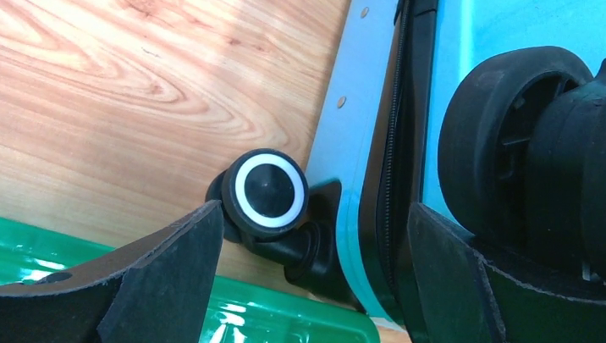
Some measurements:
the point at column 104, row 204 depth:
0.22 m.
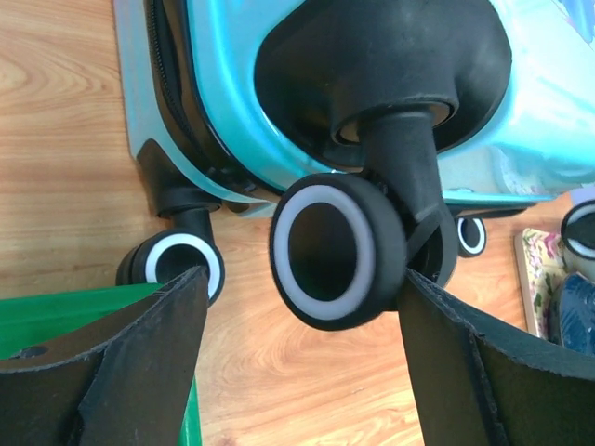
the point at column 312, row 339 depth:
0.34 m.
